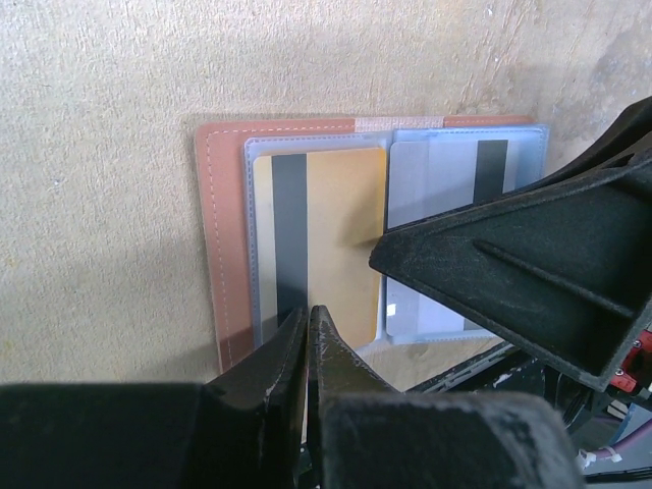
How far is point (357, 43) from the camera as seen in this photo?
14.2 cm

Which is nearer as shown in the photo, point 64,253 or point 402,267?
point 64,253

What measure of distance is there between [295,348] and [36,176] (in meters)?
0.083

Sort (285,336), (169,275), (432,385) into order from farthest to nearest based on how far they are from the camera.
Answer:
1. (432,385)
2. (169,275)
3. (285,336)

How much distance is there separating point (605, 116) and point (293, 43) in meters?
0.206

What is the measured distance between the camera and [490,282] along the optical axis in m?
0.131

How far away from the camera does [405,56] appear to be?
0.154 m

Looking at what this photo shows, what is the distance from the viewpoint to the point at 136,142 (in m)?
0.115

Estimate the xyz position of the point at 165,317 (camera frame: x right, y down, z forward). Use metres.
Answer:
(-0.056, 0.023, 0.132)

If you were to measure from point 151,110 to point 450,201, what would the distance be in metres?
0.119

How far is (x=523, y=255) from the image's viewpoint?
0.128 metres

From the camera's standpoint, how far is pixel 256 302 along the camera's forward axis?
0.144 m

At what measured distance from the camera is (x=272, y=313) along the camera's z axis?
148mm

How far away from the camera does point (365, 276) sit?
16.3 centimetres

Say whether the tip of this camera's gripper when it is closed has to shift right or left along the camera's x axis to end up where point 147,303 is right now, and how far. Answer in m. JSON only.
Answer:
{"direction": "left", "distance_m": 0.052}

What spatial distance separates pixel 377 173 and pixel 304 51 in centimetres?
5.0

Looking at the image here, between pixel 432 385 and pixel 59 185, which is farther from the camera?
pixel 432 385

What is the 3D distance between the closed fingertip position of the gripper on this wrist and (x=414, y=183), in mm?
68

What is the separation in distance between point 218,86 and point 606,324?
141mm

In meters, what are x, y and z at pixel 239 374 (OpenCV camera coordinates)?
(-0.019, 0.026, 0.082)

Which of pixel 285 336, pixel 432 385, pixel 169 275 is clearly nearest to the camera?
pixel 285 336

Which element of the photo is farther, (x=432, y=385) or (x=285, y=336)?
(x=432, y=385)

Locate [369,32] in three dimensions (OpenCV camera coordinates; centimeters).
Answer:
(1.4, -7.9, 14.4)

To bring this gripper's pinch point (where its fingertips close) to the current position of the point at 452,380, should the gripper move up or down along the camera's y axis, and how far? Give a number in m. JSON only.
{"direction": "down", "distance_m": 0.051}

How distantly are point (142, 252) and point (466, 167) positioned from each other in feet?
0.427

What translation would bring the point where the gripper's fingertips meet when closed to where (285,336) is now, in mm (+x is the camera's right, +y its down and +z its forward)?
(-4, -1, -41)

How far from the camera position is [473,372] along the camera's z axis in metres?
0.236
